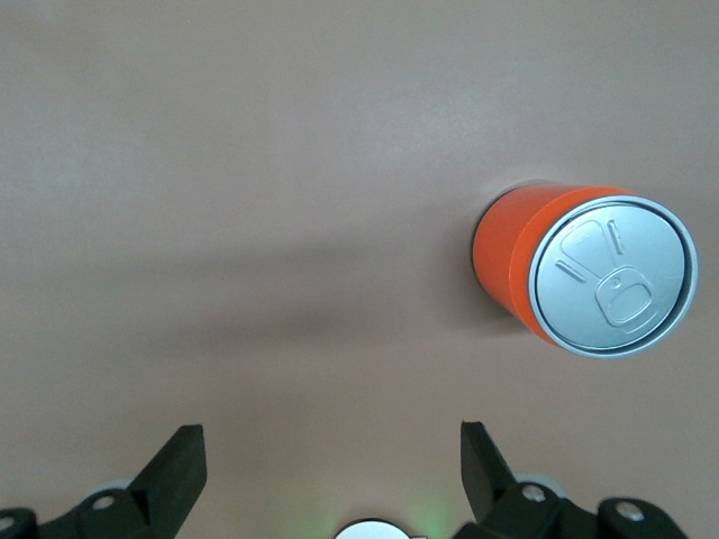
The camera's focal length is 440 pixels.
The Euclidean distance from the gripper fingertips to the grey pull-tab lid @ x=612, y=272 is 37 centimeters.
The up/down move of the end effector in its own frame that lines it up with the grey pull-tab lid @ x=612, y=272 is 3 centimeters up.
